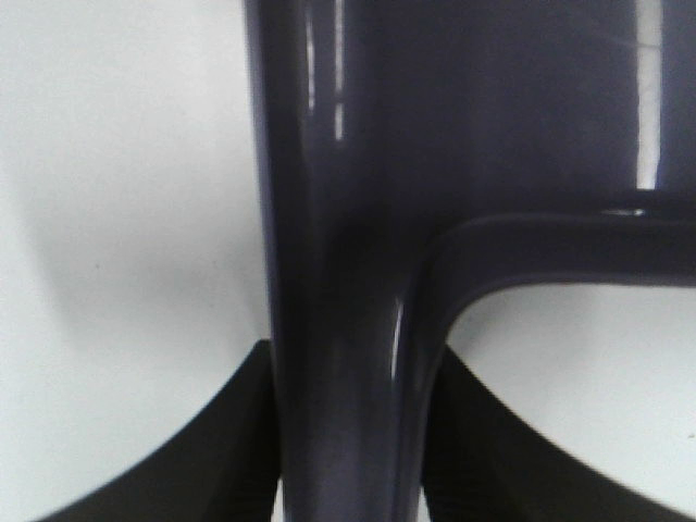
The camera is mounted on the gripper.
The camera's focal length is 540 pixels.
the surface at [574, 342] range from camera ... 11.6 centimeters
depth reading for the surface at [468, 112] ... 9.2 centimeters
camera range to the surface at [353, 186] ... 9.9 centimeters
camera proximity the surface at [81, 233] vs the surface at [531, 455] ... The surface at [531, 455]
